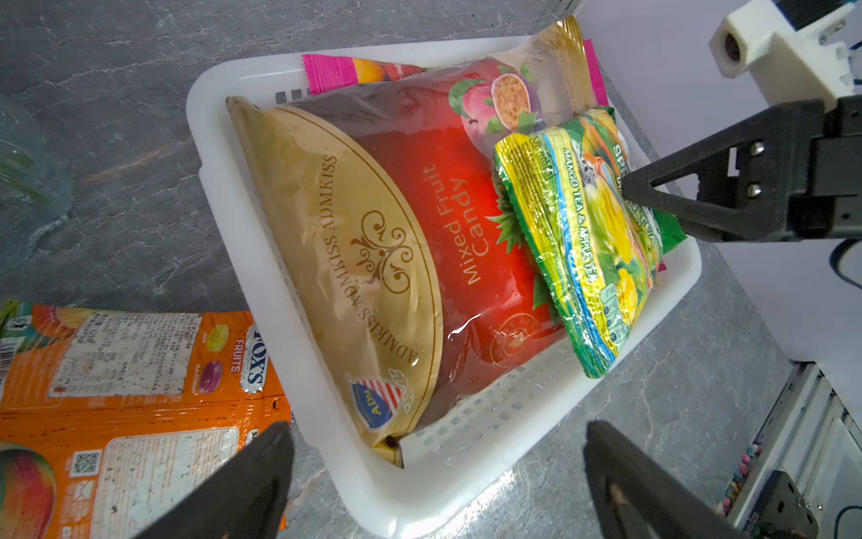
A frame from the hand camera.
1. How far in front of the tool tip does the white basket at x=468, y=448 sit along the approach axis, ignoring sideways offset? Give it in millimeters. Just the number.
46
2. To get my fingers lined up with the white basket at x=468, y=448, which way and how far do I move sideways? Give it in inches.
0.7 to the right
